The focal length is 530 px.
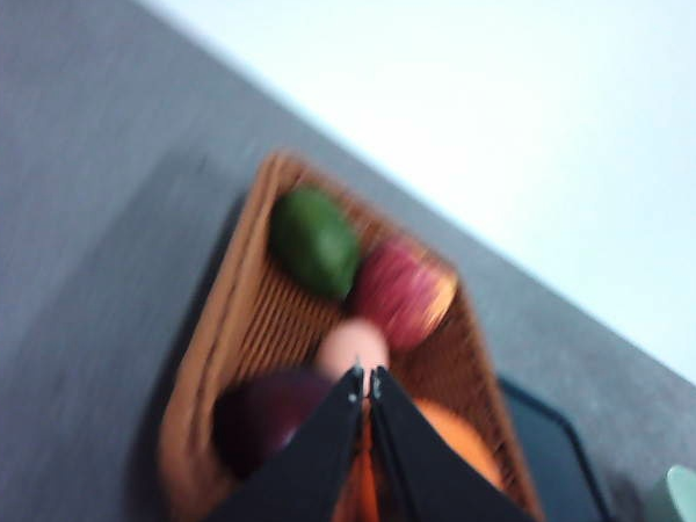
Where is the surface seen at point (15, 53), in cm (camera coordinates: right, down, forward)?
(-24.5, -15.3, 39.9)

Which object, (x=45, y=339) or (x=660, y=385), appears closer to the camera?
(x=45, y=339)

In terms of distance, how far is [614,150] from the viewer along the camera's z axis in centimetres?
73.4

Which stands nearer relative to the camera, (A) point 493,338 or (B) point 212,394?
(B) point 212,394

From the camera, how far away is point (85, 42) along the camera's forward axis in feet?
1.577

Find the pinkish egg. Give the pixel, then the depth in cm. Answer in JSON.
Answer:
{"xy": [353, 346], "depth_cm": 30.4}

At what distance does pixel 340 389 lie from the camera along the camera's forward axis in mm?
113

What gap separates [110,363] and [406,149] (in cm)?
56.0

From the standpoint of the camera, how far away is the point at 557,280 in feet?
2.819

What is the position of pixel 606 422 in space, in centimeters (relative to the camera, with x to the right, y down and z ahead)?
(29.0, 18.2, 58.5)

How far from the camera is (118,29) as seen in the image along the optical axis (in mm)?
545

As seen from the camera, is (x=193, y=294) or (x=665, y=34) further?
(x=665, y=34)

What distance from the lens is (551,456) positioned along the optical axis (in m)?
0.452

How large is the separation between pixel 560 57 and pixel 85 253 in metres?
0.612

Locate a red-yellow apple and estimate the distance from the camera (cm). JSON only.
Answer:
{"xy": [403, 296], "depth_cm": 35.6}

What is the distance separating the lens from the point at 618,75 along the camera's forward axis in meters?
0.677

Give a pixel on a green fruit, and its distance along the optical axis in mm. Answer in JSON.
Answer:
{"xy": [316, 244], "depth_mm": 358}

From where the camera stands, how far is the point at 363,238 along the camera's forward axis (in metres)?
0.430

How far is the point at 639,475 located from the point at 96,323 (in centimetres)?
53.9

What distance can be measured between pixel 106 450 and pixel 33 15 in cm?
40.2

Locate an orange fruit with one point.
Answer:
[450,437]
